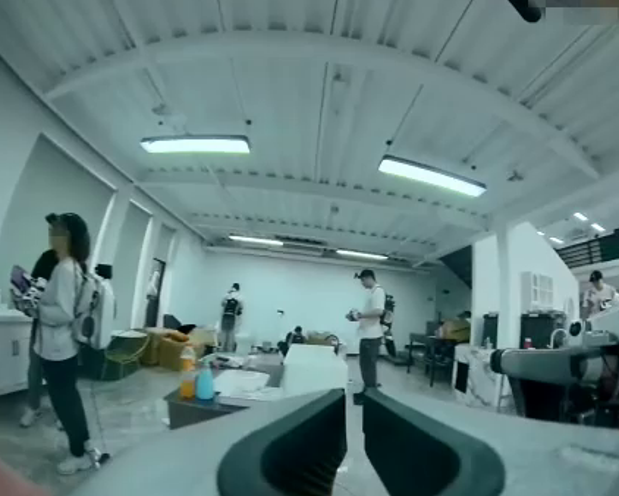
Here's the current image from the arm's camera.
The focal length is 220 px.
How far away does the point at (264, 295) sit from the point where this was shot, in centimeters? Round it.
The camera is 521 centimeters from the point at (264, 295).
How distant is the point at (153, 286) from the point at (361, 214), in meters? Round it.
That's roughly 4.34 meters.
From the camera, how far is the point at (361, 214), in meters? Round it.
3.79 meters.
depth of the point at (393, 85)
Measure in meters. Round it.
Roughly 1.46 meters.
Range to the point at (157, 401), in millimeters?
Around 1933 millimeters.
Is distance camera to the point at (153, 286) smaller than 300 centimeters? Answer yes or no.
no
